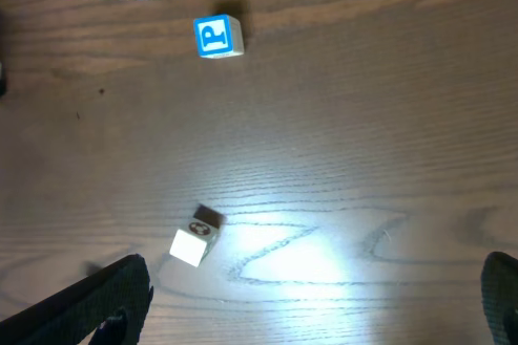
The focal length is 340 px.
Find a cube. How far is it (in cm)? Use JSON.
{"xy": [219, 34], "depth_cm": 27.3}
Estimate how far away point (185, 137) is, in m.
0.330
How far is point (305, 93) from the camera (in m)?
0.305
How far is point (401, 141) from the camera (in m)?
0.303
